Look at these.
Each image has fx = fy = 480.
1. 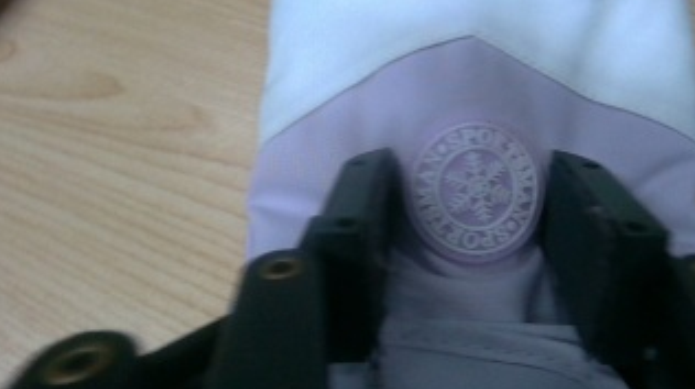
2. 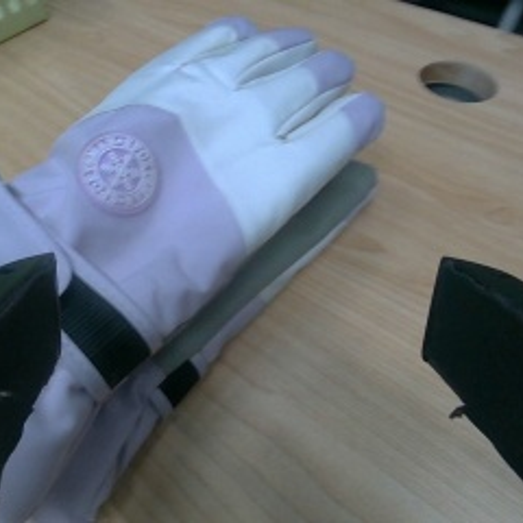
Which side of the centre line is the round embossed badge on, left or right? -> left
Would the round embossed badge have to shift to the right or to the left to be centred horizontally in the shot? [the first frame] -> left
